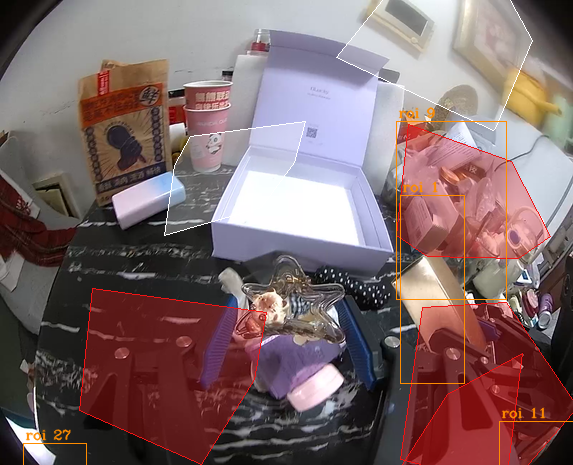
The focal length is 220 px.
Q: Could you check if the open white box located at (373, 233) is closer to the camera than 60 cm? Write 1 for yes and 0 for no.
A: 1
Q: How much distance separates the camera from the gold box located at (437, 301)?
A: Around 12.5 cm
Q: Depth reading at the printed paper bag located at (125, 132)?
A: Around 24.4 cm
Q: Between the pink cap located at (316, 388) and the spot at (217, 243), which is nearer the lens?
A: The pink cap located at (316, 388)
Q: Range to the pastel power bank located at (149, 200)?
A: Around 27.9 cm
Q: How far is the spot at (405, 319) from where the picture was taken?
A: Around 25.1 cm
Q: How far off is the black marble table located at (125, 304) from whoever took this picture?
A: Around 20.0 cm
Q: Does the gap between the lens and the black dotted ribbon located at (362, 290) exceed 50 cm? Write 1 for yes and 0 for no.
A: 0
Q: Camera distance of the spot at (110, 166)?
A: Around 25.8 cm
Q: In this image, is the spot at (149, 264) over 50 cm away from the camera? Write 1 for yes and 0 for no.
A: 0
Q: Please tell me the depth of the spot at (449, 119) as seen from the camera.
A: Around 43.5 cm
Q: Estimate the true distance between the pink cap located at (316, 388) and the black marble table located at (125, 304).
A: Around 22.2 cm
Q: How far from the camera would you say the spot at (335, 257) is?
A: Around 25.9 cm
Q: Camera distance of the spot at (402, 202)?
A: Around 40.5 cm
